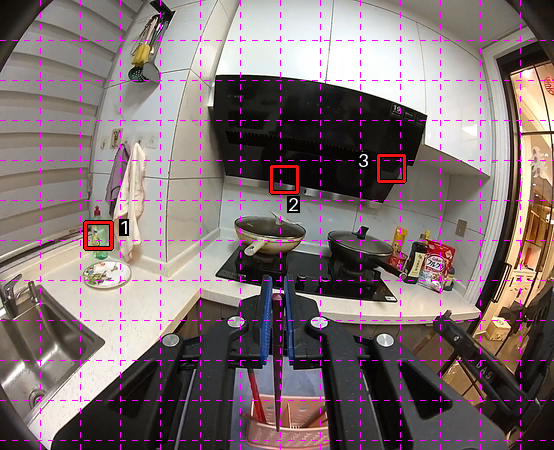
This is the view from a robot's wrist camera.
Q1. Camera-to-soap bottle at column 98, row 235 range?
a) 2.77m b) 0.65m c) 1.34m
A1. b) 0.65m

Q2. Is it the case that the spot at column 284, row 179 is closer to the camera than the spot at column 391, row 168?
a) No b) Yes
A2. a) No

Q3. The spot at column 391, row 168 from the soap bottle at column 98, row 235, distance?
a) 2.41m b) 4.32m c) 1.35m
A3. c) 1.35m

